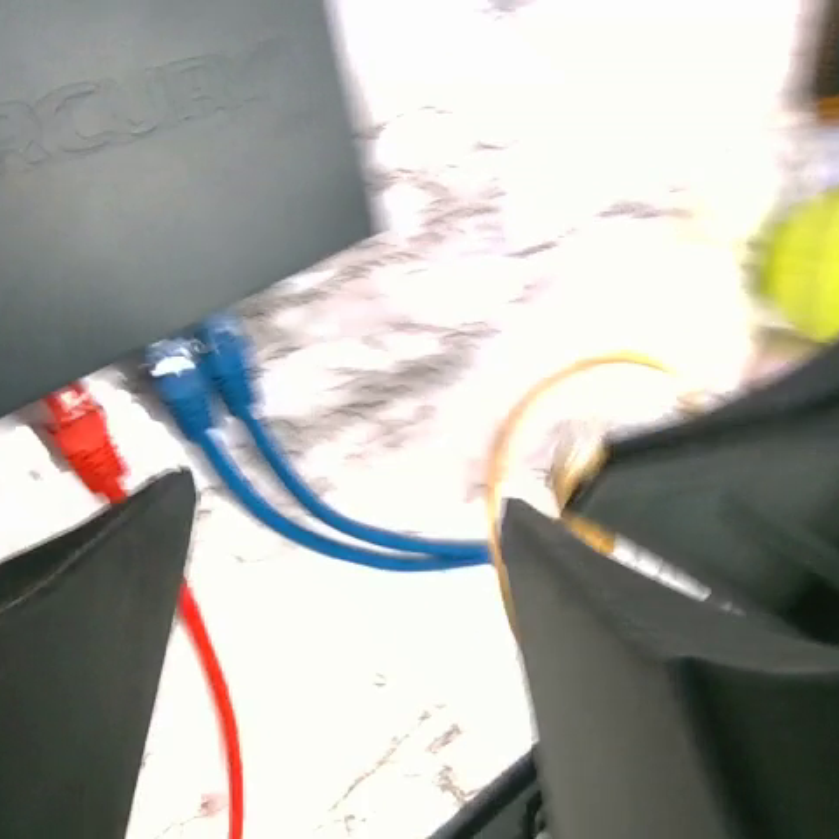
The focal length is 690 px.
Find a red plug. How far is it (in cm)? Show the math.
Location: (79, 429)
Opposite edges: (66, 457), (110, 435)
Apparent size = √((110 - 66)² + (457 - 435)²) = 49 px
True size ≈ 1.2 cm
Depth = focal length · true size / apparent size = 690 · 1.2 / 49 = 16.9 cm
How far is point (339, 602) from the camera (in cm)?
28.4
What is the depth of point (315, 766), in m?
0.30
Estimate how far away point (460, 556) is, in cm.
32.3
